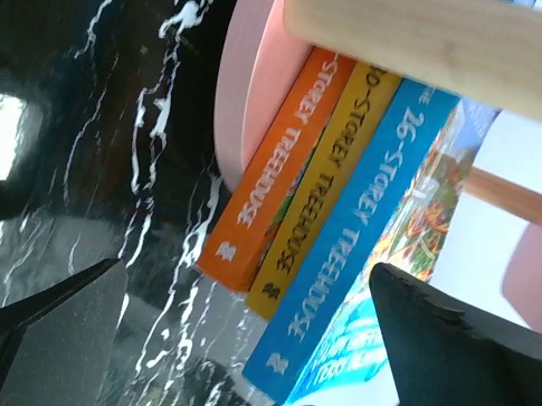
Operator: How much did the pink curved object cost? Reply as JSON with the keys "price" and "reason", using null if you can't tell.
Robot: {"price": null, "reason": "The photo doesn't show what the pink curved object cost."}
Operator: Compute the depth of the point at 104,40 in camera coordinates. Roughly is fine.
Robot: ~134 mm
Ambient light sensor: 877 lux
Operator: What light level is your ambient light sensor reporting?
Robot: My ambient light sensor is reporting 877 lux.
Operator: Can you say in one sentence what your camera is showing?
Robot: Three Treehouse books with orange, yellow and blue spines stand side by side on a dark marbled surface, next to a pink curved object and a pale wooden bar, with my gripper's fingers at the edges.
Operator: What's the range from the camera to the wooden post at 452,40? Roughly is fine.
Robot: ~132 mm
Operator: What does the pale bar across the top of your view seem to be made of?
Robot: It seems to be made of wood.
